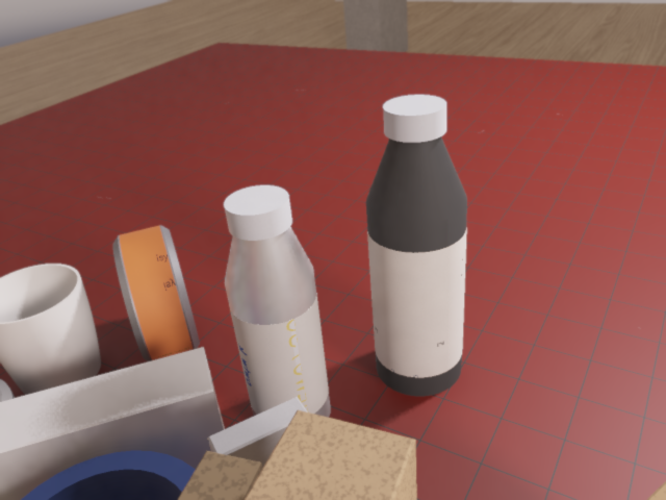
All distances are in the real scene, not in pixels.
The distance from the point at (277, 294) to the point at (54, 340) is 6.2 in.
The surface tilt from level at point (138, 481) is 90 deg.
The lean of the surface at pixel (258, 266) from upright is 19 deg.
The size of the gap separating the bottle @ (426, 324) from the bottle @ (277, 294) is 1.4 in.
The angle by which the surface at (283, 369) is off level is 90 deg.
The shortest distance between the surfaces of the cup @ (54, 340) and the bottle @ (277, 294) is 4.3 in.
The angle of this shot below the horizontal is 31 deg.
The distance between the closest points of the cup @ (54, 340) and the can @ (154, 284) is 0.9 in.
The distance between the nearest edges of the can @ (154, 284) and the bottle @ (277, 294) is 1.8 in.
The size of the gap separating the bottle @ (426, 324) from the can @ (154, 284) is 4.2 in.
